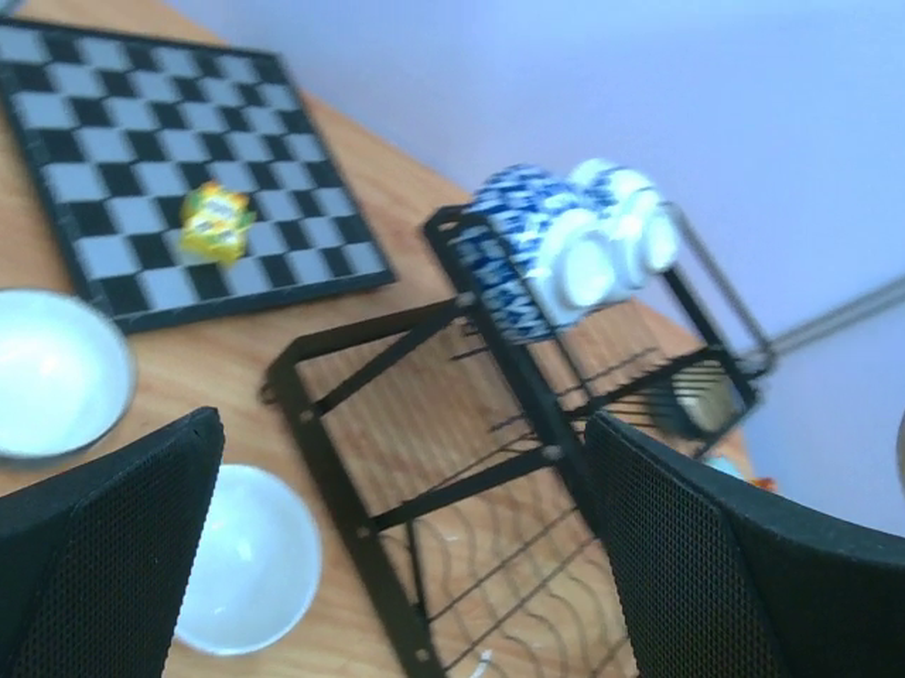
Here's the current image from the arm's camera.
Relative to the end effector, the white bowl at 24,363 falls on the left.
